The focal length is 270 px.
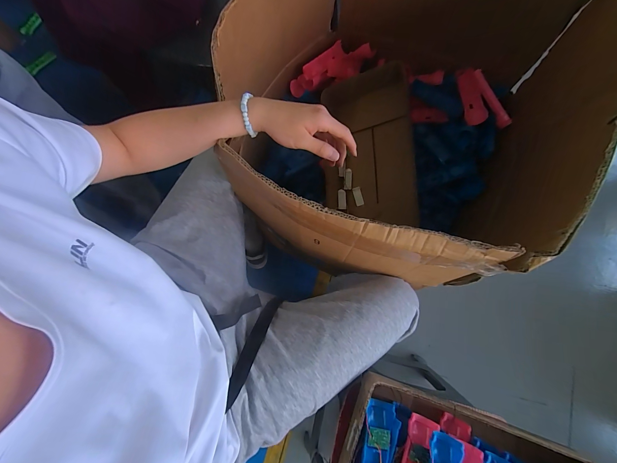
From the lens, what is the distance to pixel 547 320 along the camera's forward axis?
1299mm

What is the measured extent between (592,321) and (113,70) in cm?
228.4

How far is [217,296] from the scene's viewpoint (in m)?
0.454

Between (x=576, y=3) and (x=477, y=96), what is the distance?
213mm

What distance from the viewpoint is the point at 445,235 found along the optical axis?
0.345 meters

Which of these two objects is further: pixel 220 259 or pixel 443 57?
pixel 443 57

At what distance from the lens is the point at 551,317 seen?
1.286 metres

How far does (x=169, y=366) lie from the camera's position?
301 millimetres

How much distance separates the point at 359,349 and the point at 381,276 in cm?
15.4

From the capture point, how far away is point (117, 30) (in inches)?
29.91

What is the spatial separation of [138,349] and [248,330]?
21.0 cm

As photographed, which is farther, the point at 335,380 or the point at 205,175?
the point at 205,175

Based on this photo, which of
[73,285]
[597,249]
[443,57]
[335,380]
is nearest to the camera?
[73,285]

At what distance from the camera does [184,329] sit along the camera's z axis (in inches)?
13.50

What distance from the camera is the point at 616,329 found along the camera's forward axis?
1.131m

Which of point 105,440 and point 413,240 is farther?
point 413,240

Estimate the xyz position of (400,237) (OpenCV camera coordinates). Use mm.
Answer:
(120, 7, 352)

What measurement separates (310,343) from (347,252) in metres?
0.163

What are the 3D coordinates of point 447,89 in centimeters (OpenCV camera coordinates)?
(38.7, -39.5, 75.1)

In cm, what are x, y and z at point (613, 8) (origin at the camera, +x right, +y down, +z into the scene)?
(51.1, -37.4, 45.3)

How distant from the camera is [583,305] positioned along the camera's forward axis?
1.203m

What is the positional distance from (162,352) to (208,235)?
0.879 ft

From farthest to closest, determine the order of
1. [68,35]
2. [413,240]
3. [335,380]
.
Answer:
1. [68,35]
2. [335,380]
3. [413,240]
